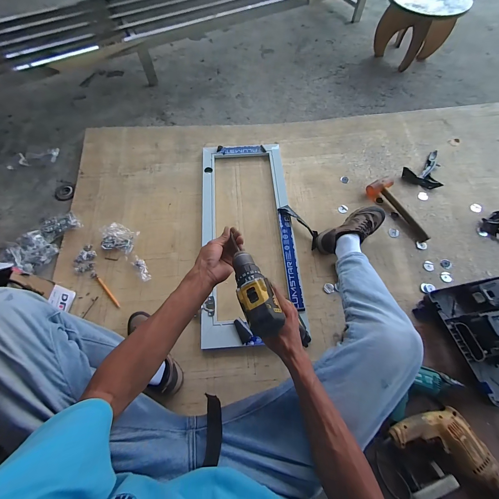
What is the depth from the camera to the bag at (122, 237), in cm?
88.8
